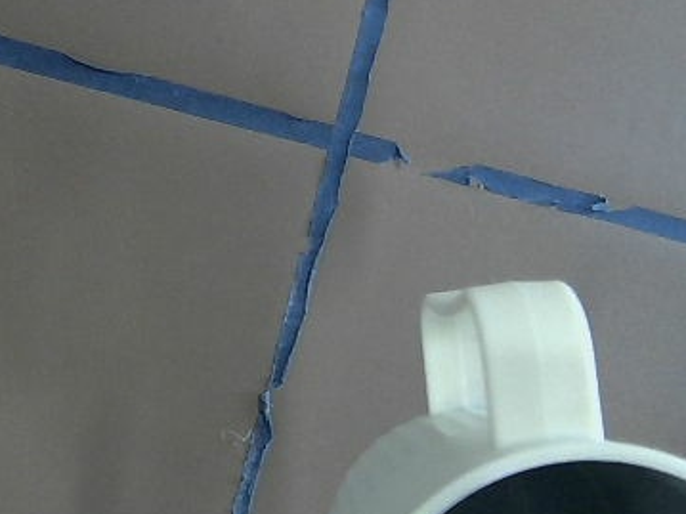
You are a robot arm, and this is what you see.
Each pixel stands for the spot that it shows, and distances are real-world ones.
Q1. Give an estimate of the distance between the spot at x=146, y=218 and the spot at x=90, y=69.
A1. roughly 5.9 cm

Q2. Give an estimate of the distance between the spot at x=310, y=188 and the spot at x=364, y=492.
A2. roughly 17.3 cm

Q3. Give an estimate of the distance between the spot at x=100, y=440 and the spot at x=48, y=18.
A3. roughly 16.2 cm

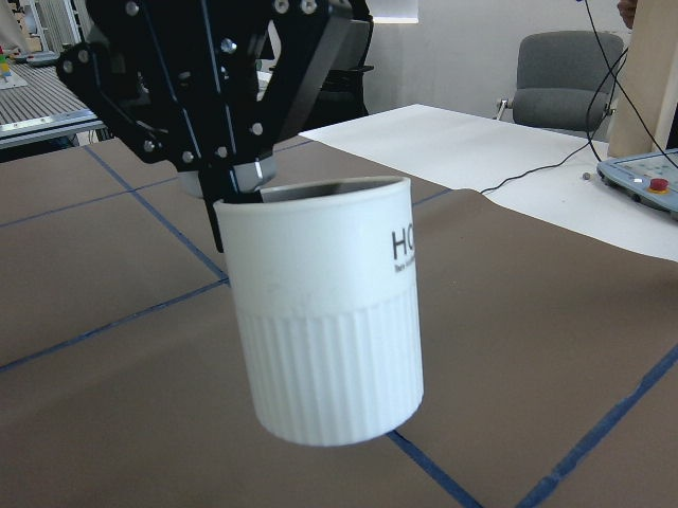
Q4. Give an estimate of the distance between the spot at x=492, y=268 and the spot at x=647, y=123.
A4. roughly 76.9 cm

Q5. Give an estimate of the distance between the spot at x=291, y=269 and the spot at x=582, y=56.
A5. roughly 238.1 cm

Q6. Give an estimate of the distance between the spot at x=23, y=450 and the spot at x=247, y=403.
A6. roughly 17.9 cm

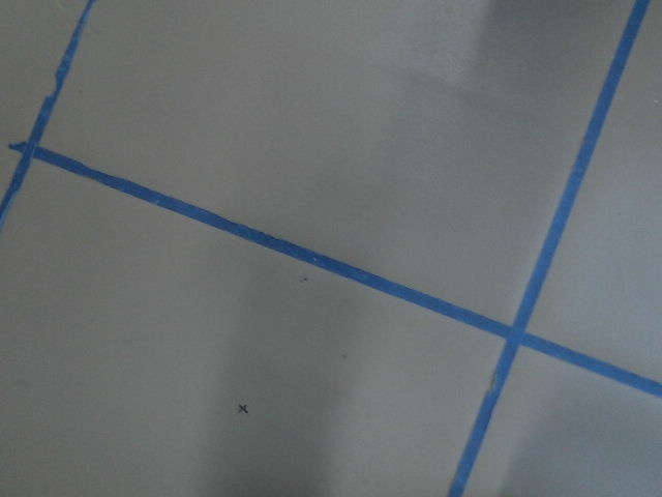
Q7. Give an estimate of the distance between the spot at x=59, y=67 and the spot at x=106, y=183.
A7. roughly 10.1 cm

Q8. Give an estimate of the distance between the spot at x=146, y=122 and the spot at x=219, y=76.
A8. roughly 6.7 cm

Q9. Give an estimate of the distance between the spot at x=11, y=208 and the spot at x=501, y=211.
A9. roughly 37.3 cm

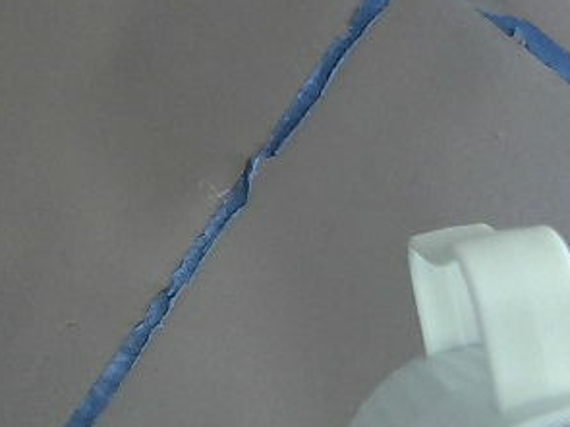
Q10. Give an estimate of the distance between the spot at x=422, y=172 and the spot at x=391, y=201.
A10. roughly 1.8 cm

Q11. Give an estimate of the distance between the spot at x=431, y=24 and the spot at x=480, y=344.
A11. roughly 19.9 cm

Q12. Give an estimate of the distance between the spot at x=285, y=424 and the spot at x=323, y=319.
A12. roughly 5.0 cm

